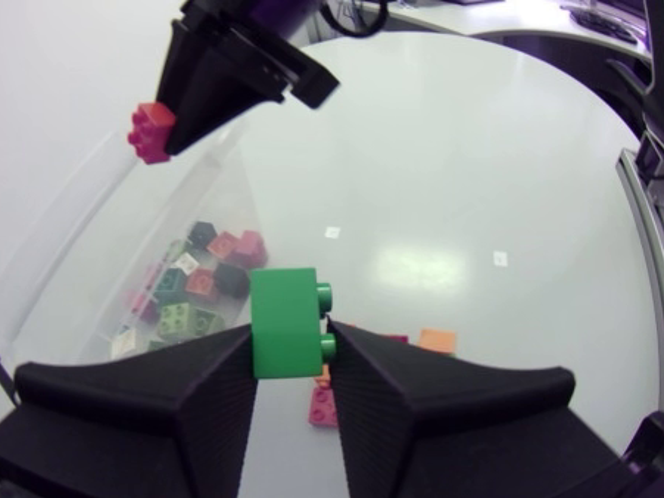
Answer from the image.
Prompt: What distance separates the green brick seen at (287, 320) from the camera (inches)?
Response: 3.5 in

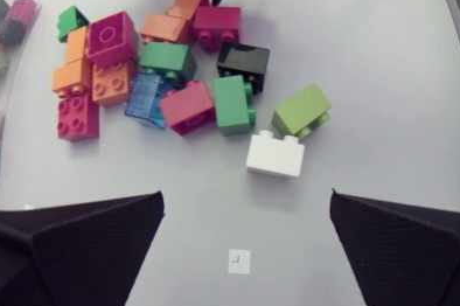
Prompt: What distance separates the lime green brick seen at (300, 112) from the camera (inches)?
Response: 6.2 in

